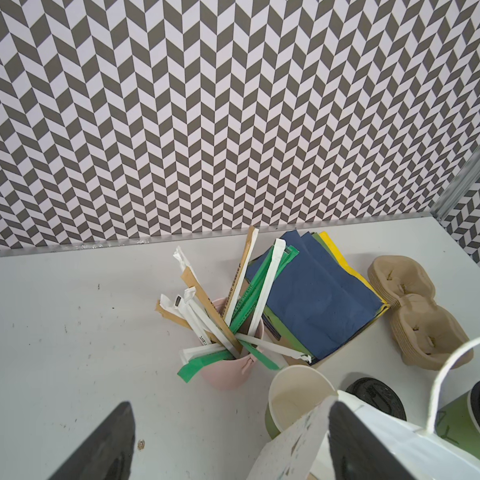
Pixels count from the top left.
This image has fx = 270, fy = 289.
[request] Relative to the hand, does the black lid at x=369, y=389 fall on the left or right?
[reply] Right
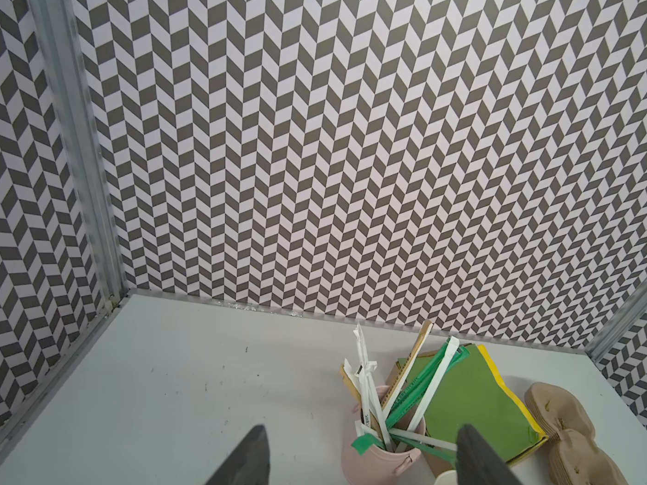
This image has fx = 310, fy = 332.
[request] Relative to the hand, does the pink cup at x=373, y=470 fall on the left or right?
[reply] Right
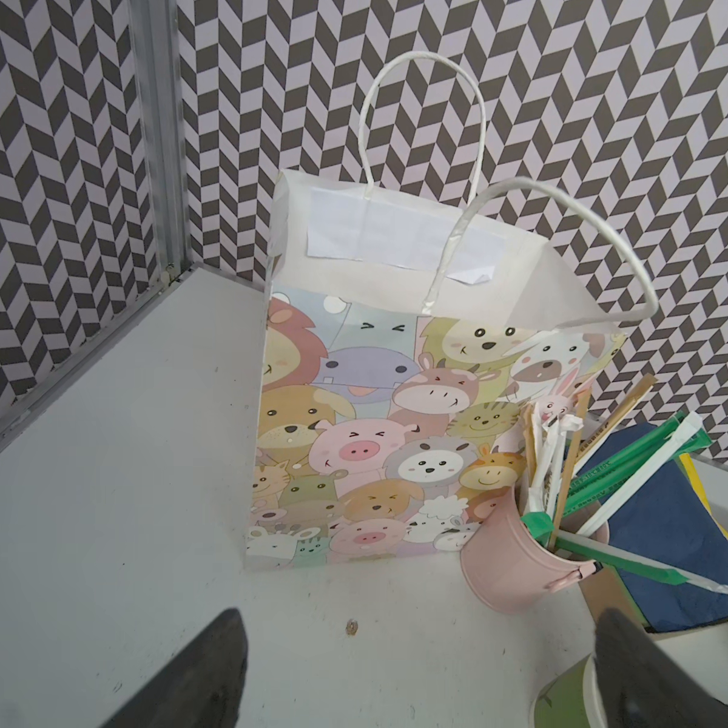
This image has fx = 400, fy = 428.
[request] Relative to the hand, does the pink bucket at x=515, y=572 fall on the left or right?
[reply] Right
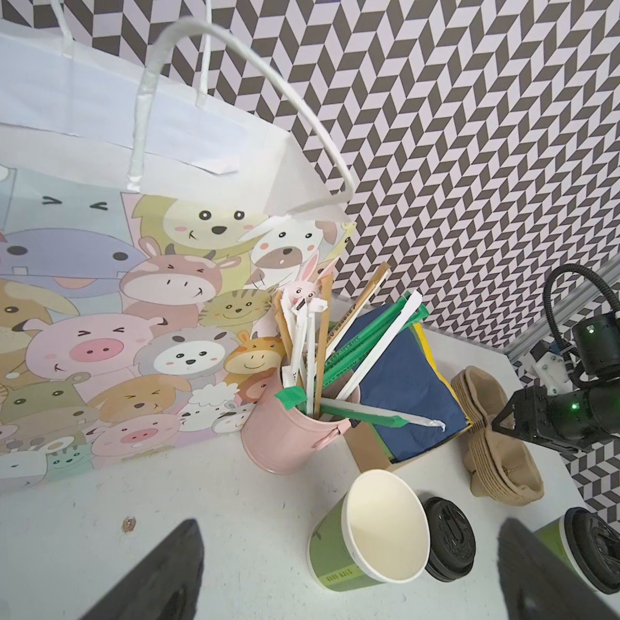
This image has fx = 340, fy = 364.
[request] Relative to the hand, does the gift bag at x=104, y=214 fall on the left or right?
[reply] Left
